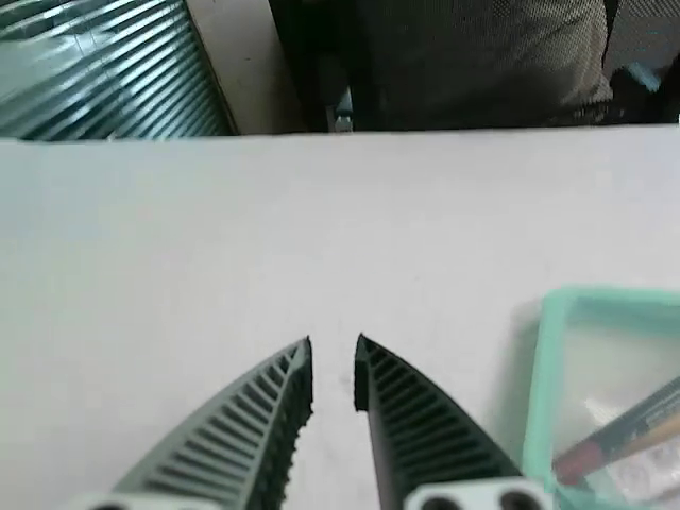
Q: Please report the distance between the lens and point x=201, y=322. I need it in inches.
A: 11.8 inches.
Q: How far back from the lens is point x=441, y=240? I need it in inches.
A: 12.9 inches.
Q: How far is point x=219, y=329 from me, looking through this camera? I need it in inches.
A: 11.5 inches.
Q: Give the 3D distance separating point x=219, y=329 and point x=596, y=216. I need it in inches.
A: 10.3 inches.
